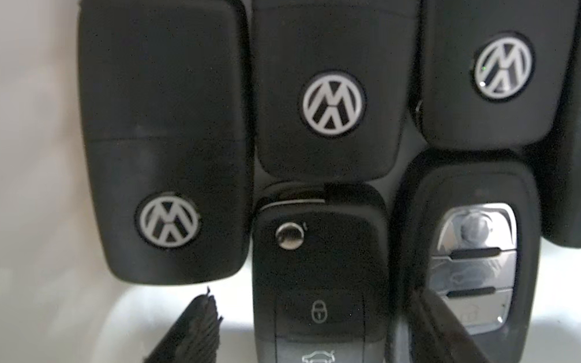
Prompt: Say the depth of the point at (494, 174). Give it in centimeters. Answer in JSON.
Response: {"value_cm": 8.4}

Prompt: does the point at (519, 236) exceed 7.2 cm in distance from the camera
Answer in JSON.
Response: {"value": true}

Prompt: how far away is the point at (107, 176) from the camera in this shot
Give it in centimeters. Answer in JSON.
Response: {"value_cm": 8.2}

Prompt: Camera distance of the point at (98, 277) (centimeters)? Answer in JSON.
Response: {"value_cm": 11.4}

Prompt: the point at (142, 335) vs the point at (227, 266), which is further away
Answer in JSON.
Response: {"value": "point at (142, 335)"}

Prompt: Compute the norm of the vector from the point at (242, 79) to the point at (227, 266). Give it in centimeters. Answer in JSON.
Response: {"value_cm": 4.0}

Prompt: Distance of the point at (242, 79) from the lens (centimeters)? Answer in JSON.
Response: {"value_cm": 7.6}

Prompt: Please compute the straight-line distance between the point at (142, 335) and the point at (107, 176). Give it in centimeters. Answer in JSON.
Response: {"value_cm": 5.7}

